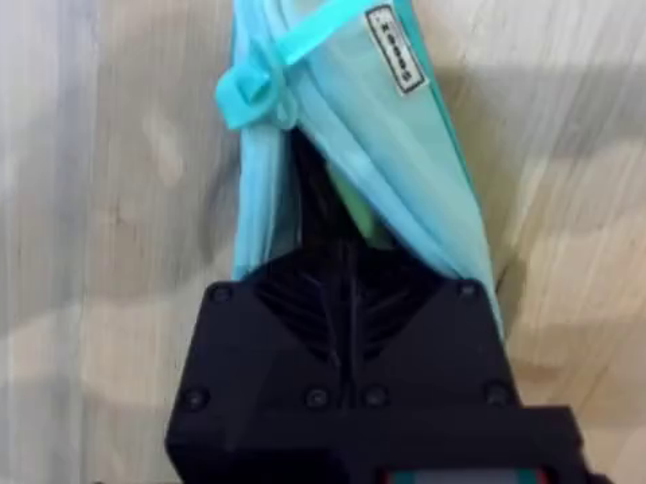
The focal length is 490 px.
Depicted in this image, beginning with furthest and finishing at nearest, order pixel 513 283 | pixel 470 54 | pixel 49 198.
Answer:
pixel 49 198 > pixel 513 283 > pixel 470 54

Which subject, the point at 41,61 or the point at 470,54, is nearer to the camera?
the point at 470,54

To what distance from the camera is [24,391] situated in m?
0.35

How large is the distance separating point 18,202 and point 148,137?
0.328 feet

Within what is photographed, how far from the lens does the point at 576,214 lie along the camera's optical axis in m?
0.23

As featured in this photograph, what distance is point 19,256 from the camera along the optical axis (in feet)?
1.03

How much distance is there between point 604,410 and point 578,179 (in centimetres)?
12.6

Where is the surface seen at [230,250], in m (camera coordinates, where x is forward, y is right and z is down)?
(0.278, -0.051, 0.005)

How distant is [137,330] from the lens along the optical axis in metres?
0.31

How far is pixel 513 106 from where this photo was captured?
0.22 meters

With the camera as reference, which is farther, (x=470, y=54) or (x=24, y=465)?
(x=24, y=465)

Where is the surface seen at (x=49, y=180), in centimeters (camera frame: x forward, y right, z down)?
(29.2, -15.9, -3.6)

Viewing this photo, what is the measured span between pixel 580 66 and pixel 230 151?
170 millimetres

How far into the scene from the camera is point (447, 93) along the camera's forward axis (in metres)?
0.23

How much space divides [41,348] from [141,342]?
0.252 feet

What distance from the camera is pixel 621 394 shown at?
0.822 feet

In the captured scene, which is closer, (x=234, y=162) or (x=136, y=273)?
(x=234, y=162)

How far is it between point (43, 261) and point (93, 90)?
114 mm

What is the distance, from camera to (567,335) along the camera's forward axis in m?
0.25

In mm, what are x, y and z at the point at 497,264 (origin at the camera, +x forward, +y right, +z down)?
(245, 88, 11)

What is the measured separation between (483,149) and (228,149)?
129 mm

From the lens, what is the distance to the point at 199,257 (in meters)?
0.28

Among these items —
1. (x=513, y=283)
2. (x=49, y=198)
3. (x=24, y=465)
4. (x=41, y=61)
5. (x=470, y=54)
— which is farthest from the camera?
(x=24, y=465)
